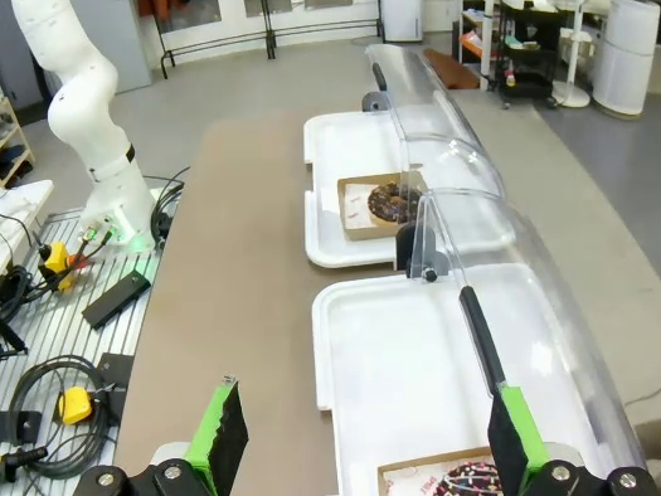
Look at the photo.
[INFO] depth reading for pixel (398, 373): 515 millimeters
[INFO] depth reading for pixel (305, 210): 723 millimeters
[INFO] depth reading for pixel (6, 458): 562 millimeters
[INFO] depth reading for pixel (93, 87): 761 millimeters
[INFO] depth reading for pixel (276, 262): 678 millimeters
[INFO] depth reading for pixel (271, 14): 3874 millimeters
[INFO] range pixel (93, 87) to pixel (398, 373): 744 millimeters
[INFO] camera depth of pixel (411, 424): 465 millimeters
